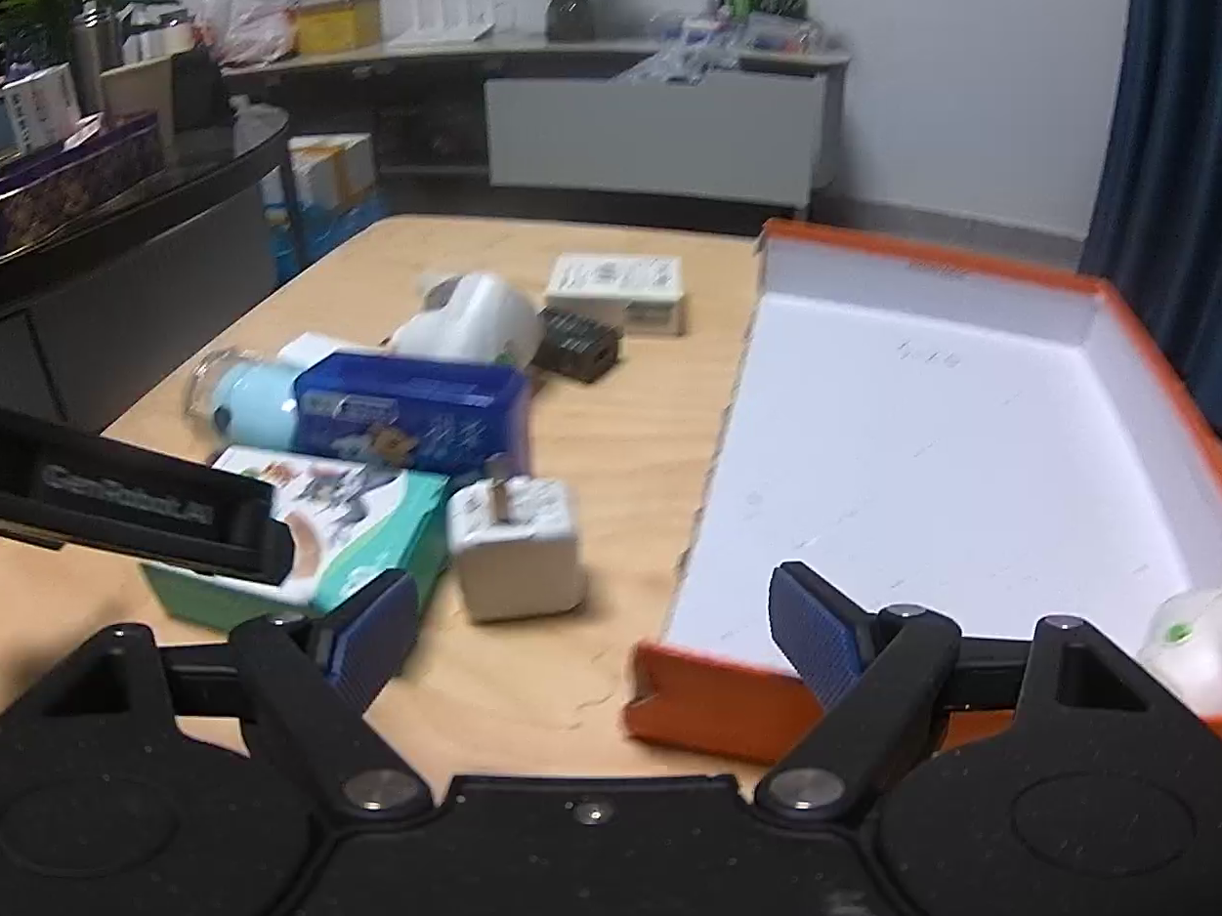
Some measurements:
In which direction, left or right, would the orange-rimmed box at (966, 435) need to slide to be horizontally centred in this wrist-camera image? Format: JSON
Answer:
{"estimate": "left"}
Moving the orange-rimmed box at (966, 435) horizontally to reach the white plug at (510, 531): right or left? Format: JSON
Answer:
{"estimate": "left"}
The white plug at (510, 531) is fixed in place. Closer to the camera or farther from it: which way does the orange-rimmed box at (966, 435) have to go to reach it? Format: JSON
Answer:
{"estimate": "closer"}
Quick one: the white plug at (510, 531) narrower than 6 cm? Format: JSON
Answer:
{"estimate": true}
